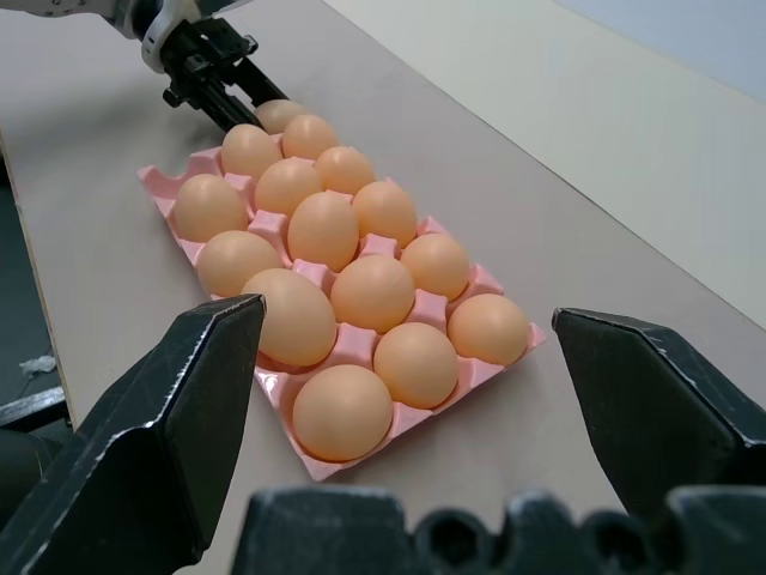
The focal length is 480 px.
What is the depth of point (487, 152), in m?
0.415
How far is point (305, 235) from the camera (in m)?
0.256
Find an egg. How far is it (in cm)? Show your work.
Pixel: (344, 406)
Edges: (292, 413), (393, 413)
Apparent size = 393 − 292 = 101 px
Physical size ≈ 4.2 cm
Depth = focal length × physical size ÷ apparent size = 480 × 4.2 ÷ 101 = 20.0 cm
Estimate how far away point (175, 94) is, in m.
0.354
